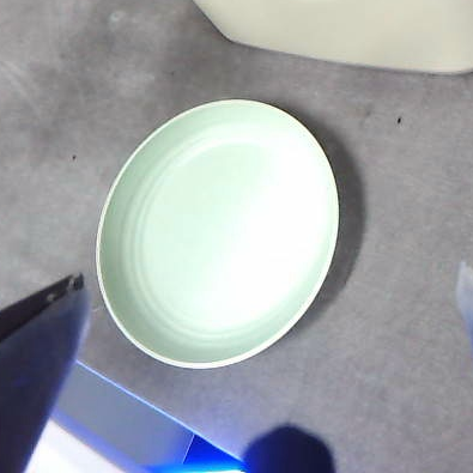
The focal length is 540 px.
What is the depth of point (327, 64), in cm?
42.5
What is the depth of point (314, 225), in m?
0.377
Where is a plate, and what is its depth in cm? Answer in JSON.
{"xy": [219, 231], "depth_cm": 41.1}
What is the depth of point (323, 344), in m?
0.358
